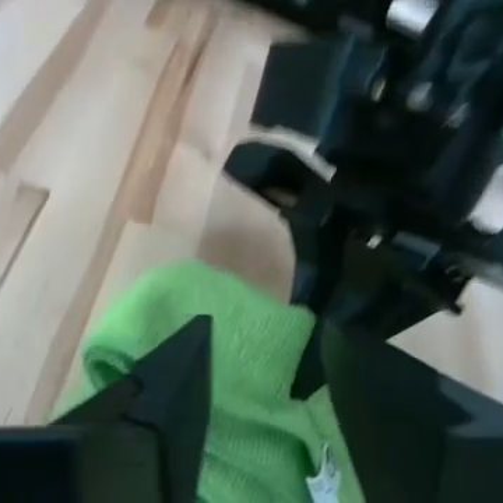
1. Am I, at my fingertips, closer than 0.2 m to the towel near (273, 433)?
yes
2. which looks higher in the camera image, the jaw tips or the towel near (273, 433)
the jaw tips
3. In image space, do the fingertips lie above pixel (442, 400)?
yes
